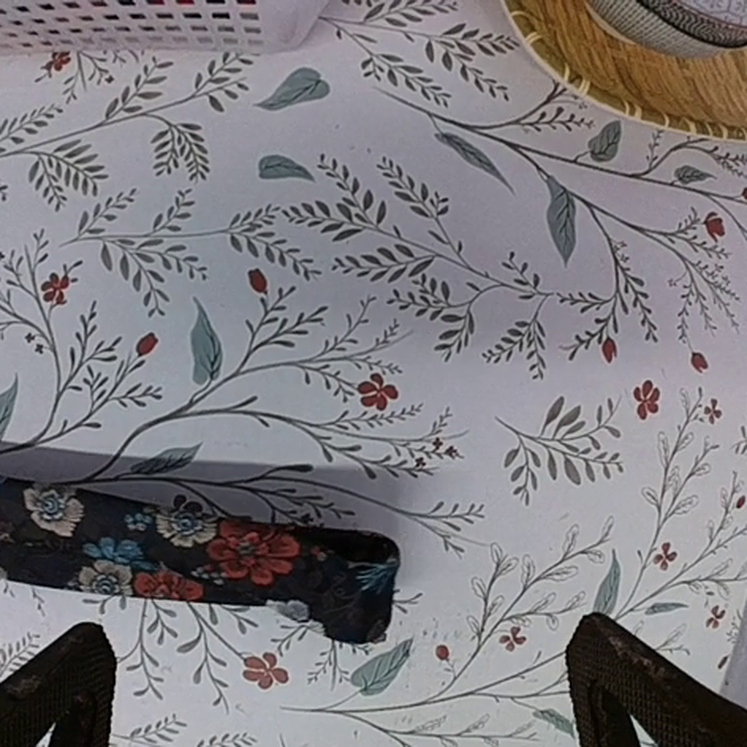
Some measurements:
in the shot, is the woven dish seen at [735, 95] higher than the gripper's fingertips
Yes.
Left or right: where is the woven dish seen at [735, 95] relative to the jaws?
Right.
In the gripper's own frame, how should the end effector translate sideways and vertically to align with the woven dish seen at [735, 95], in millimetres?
218 millimetres to the right / 136 millimetres up.
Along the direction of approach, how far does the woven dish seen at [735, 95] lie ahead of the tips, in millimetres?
About 192 millimetres.
